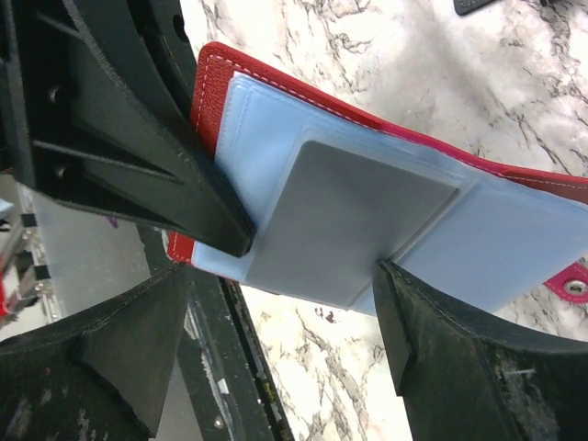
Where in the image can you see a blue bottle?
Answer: Not in this picture
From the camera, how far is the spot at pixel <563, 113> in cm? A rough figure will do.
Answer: 19 cm
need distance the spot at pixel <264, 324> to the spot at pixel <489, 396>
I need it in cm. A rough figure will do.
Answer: 30 cm
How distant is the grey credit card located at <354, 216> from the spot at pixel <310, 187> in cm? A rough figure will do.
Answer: 2 cm
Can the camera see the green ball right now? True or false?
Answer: False
